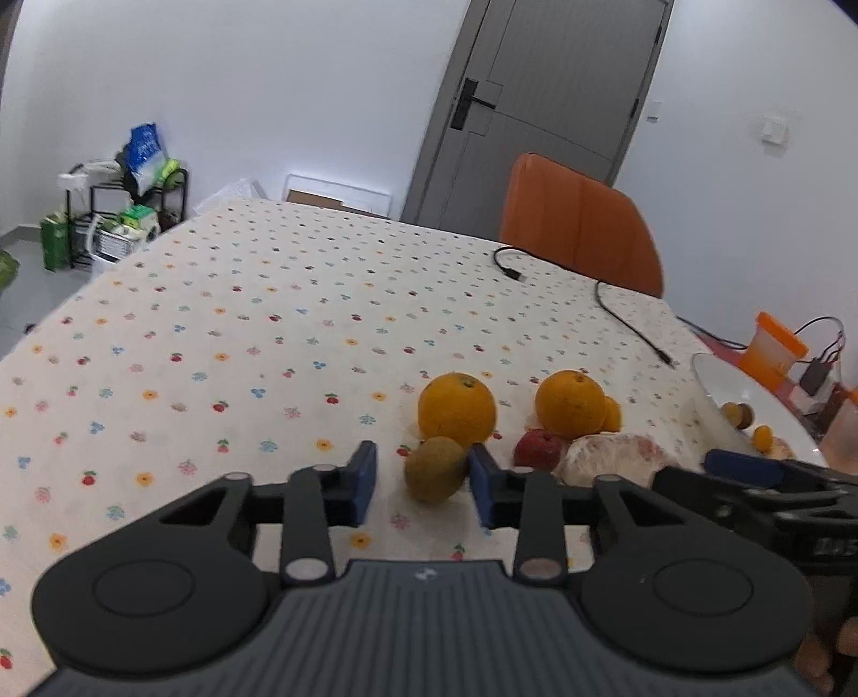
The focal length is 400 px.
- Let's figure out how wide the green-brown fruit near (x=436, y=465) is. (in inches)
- 1.1 inches.
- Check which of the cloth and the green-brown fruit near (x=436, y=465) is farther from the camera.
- The cloth.
